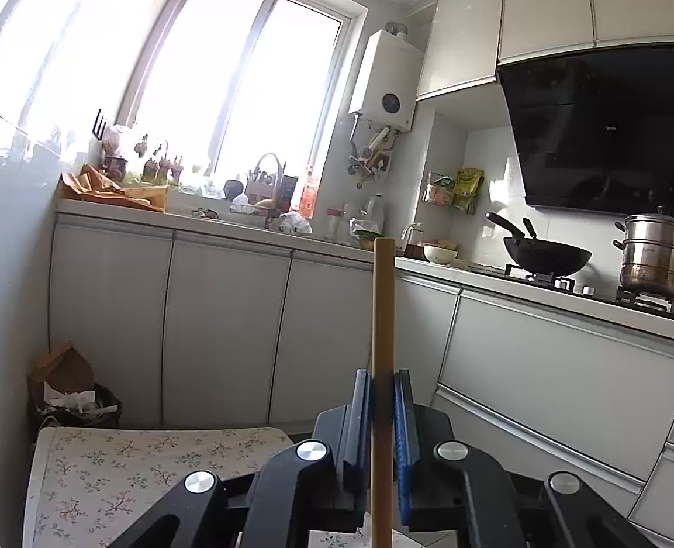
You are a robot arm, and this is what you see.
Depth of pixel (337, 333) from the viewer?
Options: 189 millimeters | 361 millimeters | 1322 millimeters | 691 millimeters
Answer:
1322 millimeters
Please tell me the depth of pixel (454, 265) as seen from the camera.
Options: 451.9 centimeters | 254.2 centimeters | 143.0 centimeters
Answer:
143.0 centimeters
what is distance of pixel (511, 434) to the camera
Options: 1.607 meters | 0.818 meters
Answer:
0.818 meters
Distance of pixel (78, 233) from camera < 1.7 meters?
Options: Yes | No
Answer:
Yes
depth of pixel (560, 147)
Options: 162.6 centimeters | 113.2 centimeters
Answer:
113.2 centimeters
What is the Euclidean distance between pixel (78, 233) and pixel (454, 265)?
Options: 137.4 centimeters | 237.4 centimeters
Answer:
137.4 centimeters
